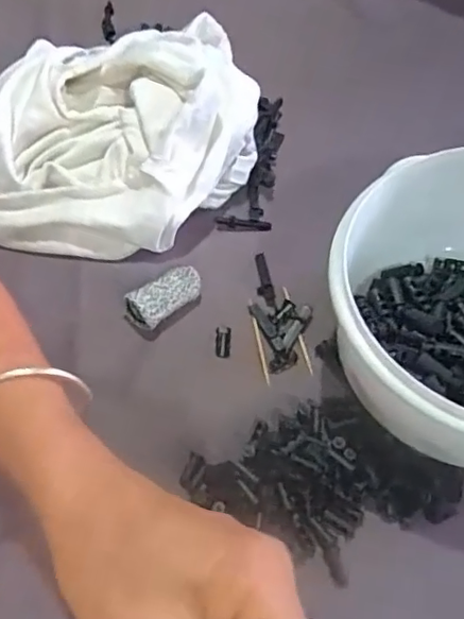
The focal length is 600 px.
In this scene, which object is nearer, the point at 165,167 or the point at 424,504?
the point at 424,504

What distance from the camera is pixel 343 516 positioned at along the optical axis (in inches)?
11.35

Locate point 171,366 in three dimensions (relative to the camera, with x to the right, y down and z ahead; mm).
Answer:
(-35, 33, 339)

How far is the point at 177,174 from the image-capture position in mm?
365

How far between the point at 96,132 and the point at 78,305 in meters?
0.12

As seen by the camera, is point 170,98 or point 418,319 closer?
point 418,319

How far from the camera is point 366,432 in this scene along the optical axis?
0.31m

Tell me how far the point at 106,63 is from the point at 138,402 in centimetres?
23.4

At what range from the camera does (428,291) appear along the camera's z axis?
343 millimetres

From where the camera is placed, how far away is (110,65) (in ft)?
1.33

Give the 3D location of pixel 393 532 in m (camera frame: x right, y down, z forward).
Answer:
(0.079, 0.110, 0.289)

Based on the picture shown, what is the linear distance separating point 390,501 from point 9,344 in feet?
0.65

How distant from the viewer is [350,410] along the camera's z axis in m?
0.32

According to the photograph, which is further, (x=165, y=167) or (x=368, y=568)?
(x=165, y=167)

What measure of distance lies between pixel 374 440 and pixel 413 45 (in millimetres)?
336

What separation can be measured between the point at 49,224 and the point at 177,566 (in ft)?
0.83

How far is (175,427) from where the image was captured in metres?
0.31

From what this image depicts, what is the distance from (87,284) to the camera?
378 mm

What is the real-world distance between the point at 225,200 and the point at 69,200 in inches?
3.95

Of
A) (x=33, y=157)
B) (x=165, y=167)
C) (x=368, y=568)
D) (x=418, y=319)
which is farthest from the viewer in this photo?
(x=33, y=157)

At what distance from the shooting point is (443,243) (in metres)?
0.36

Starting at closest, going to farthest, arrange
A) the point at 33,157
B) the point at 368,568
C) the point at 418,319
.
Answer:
the point at 368,568
the point at 418,319
the point at 33,157

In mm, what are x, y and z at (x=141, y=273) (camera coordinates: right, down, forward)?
(-57, -22, 377)
